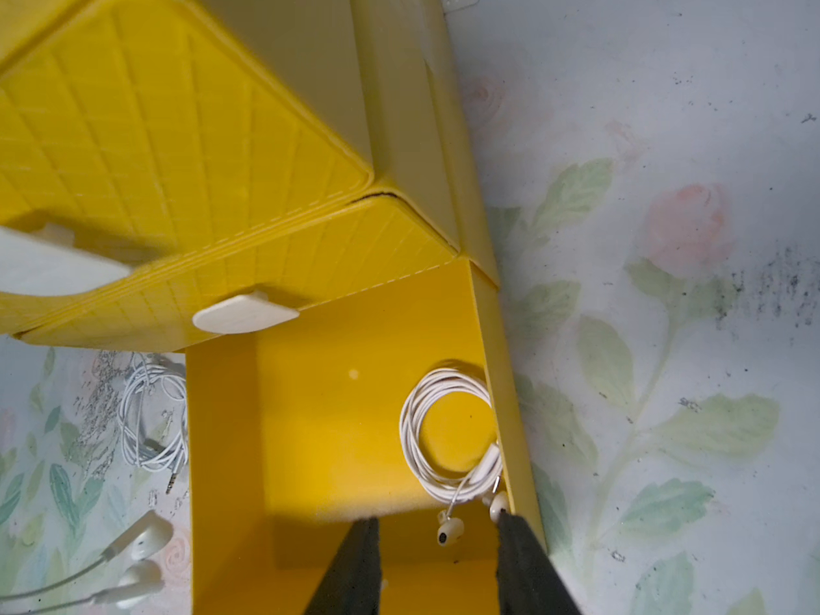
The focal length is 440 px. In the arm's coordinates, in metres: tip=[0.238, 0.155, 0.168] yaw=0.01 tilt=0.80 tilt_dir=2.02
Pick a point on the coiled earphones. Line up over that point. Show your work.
Coiled earphones: pixel (448, 428)
Spot straight below the gripper: (545, 455)
Offset right in the image ≈ -0.055 m
Offset up in the image ≈ 0.012 m
Image right, in the arm's axes = (cos(yaw), sin(yaw)) = (cos(0.01), sin(0.01)) = (1.000, 0.010)
Image up, in the arm's axes = (-sin(yaw), cos(yaw)) = (-0.010, 1.000)
Move = offset right × image right + offset up × image up = -0.055 × (1.000, 0.010) + 0.012 × (-0.010, 1.000) = (-0.055, 0.011) m
New position = tip + move = (0.238, 0.155) + (-0.055, 0.011) = (0.183, 0.166) m
Distance to move = √((-0.055)² + 0.011²) = 0.056 m
Lined up to begin with (within 0.02 m)? 0.056 ≥ 0.02, so no
